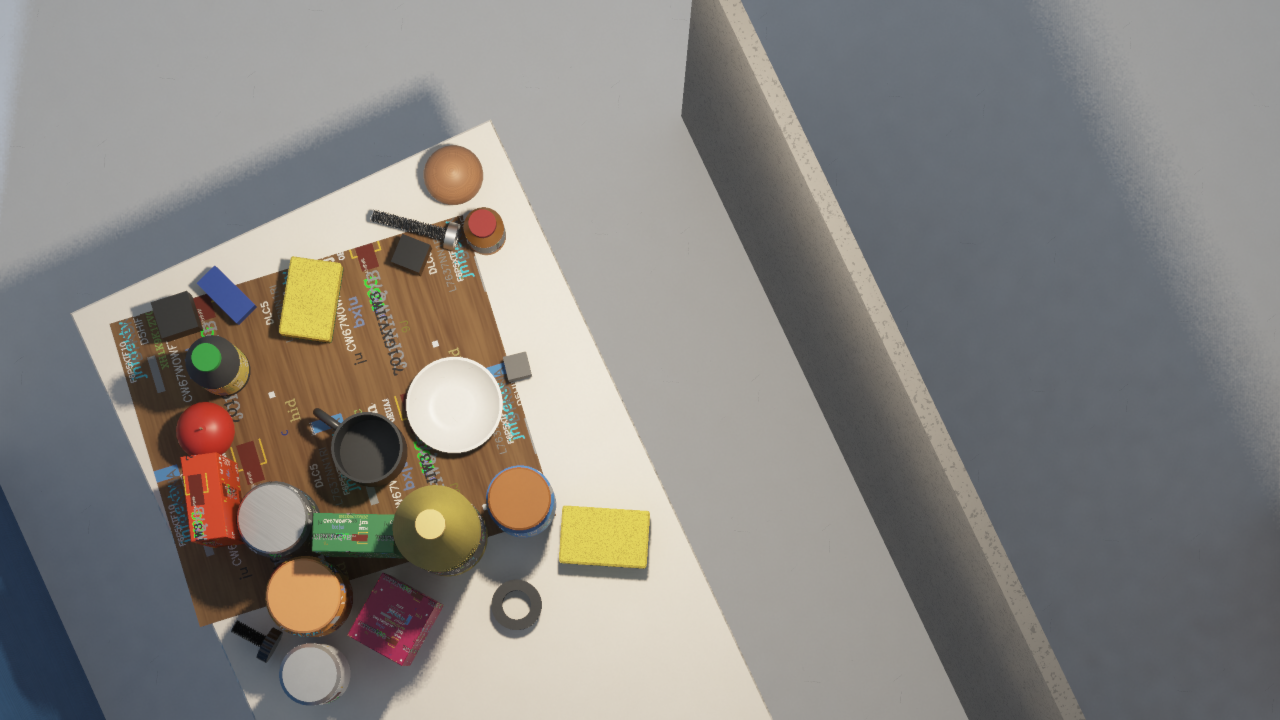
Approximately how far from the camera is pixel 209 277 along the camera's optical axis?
11.251 feet

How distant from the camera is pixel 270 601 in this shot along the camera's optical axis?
329.6 cm

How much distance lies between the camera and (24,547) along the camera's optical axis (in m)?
4.021

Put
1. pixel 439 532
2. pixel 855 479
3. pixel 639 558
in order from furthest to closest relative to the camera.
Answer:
pixel 855 479, pixel 639 558, pixel 439 532

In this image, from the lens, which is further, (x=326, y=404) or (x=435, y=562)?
(x=326, y=404)

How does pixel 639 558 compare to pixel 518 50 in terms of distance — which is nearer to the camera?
pixel 639 558

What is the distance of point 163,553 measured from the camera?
13.292ft

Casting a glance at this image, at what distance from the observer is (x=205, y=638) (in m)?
4.041

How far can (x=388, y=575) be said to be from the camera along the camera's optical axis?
330.4cm

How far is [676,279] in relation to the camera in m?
4.089

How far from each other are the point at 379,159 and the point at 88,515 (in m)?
0.606

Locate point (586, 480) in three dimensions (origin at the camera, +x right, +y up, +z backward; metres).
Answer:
(-0.059, -0.134, -3.430)

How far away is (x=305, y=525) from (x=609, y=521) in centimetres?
33.7

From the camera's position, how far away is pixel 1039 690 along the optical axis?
3.174 m

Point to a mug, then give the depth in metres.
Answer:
(366,447), 3.428 metres

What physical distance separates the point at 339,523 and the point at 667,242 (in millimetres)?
967

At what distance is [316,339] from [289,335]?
30 millimetres

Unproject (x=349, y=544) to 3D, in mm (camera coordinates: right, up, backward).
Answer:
(-306, -195, -3253)

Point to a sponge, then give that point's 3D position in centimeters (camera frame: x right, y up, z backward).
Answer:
[604,537], at (-3.9, -19.5, -338.9)
